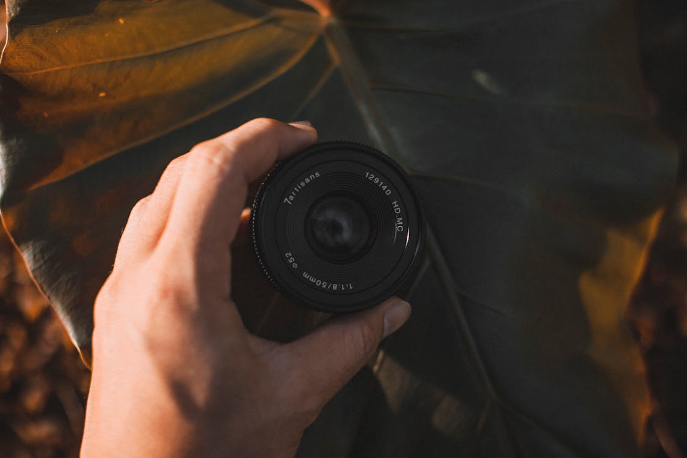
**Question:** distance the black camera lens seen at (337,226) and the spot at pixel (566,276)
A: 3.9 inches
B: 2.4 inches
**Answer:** A: 3.9 inches

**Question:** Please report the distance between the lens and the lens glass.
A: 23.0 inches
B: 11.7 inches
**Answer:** B: 11.7 inches

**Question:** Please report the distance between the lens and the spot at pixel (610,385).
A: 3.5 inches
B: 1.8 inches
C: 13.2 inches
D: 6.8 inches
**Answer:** C: 13.2 inches

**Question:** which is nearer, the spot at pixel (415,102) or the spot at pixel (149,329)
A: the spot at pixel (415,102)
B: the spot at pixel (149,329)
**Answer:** B: the spot at pixel (149,329)

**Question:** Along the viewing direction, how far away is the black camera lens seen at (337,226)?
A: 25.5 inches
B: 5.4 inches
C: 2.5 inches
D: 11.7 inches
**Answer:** D: 11.7 inches

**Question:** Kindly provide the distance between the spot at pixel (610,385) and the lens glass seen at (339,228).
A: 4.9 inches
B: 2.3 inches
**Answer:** A: 4.9 inches

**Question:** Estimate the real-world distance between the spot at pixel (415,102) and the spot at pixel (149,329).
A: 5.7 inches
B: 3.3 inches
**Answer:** A: 5.7 inches

